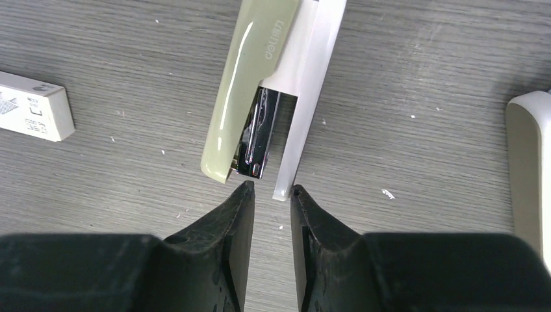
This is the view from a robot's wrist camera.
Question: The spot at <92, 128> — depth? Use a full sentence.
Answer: The z-distance from the camera to the spot at <92, 128> is 0.181 m.

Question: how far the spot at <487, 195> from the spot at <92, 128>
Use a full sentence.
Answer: The Euclidean distance from the spot at <487, 195> to the spot at <92, 128> measures 0.245 m.

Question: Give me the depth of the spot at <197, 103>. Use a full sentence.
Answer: The z-distance from the camera to the spot at <197, 103> is 0.159 m.

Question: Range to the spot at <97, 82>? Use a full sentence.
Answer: Relative to the camera, the spot at <97, 82> sits at a depth of 0.162 m.

